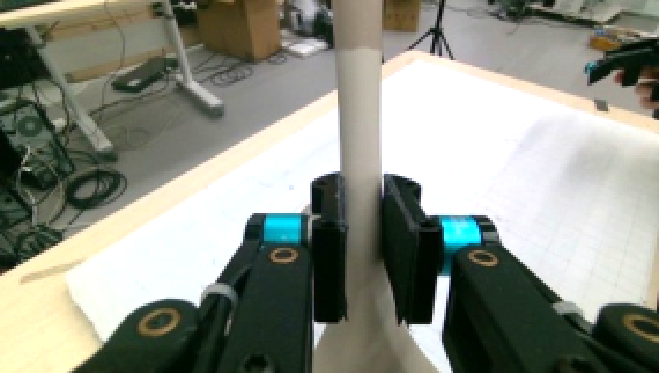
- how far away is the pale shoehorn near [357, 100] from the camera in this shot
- roughly 3.7 inches
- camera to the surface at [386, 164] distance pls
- roughly 20.6 inches
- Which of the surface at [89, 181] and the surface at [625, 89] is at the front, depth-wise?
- the surface at [89, 181]
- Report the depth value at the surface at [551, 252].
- roughly 15.7 inches
